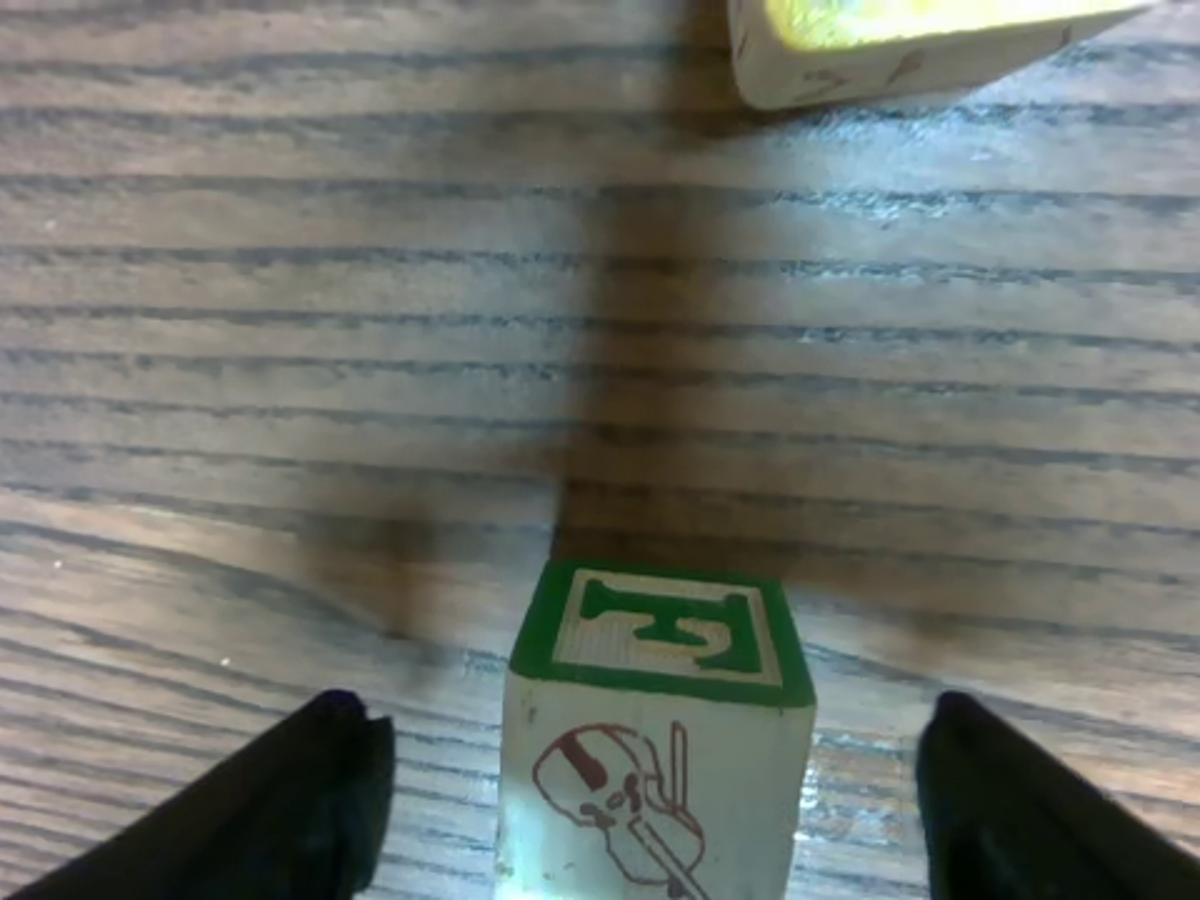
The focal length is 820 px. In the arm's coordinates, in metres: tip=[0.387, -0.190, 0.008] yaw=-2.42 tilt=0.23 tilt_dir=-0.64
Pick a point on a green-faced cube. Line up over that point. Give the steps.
Green-faced cube: pixel (658, 683)
Where the gripper would land: (617, 738)
Error right in the image ≈ 0.004 m
Error up in the image ≈ 0.015 m
Image right, in the arm's axes = (cos(yaw), sin(yaw)) = (cos(-2.42), sin(-2.42)) = (-0.751, -0.661)
Image up, in the arm's axes = (-sin(yaw), cos(yaw)) = (0.661, -0.751)
Move = error right * image right + error up * image up = 0.004 * (-0.751, -0.661) + 0.015 * (0.661, -0.751) = (0.007, -0.014) m
New position = tip + move = (0.387, -0.190) + (0.007, -0.014) = (0.394, -0.204) m
Length of the move = sqrt(0.007^2 + (-0.014)^2) = 0.016 m
Lined up to begin with (within 0.02 m)? 0.016 < 0.02, so yes
